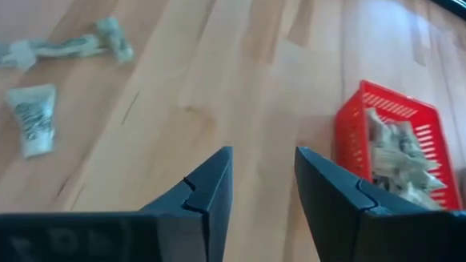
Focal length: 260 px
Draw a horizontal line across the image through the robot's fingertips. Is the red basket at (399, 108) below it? No.
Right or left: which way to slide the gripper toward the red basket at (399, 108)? Right, no doubt.
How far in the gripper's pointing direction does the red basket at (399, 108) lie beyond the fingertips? Approximately 18 centimetres.
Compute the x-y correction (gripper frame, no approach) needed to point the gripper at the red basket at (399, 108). Move the gripper 16 centimetres to the right and 4 centimetres down.
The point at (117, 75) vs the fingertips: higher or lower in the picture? The point at (117, 75) is higher in the picture.
